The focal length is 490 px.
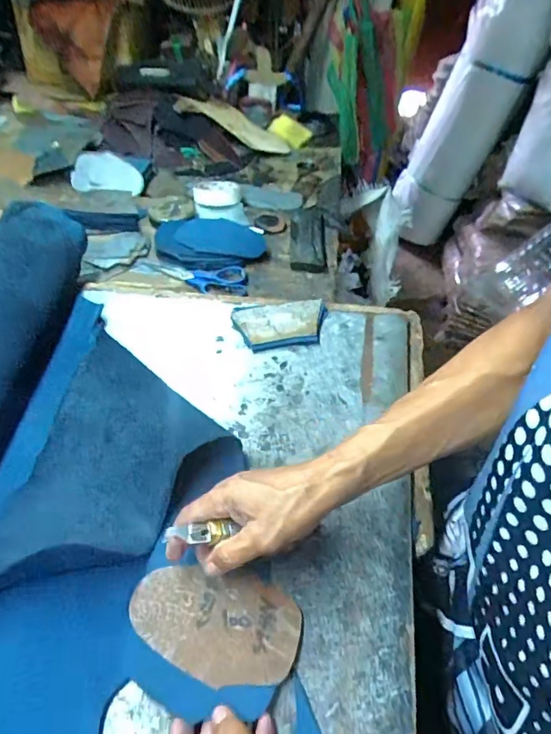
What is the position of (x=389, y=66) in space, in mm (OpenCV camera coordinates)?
(278, -733, 1194)

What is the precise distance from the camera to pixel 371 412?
1.763 ft

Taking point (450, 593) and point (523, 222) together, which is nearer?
point (450, 593)

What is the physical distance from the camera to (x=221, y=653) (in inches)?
15.09

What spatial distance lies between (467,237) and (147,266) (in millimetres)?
1580

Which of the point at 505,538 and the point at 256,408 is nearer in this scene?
the point at 505,538

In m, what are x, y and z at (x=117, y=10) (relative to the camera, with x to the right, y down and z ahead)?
(-0.312, -0.705, 0.967)

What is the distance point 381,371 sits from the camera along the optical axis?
0.572 metres

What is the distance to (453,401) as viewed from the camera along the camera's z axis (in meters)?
0.383

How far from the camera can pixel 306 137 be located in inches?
41.90

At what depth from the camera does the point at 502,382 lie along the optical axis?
14.84 inches

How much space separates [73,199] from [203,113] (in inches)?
14.07

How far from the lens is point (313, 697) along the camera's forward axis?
37.8 centimetres

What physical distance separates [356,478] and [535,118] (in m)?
1.856

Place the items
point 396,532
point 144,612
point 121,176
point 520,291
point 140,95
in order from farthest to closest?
point 520,291
point 140,95
point 121,176
point 396,532
point 144,612

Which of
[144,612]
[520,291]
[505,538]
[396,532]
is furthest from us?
[520,291]

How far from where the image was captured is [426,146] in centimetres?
209.9

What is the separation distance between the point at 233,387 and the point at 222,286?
0.201 meters

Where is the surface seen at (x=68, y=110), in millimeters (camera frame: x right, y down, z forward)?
(-447, -555, 1058)

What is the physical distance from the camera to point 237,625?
1.319ft

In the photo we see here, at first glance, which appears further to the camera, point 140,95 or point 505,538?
point 140,95

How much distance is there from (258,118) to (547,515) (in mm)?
1029

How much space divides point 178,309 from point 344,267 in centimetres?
68.0
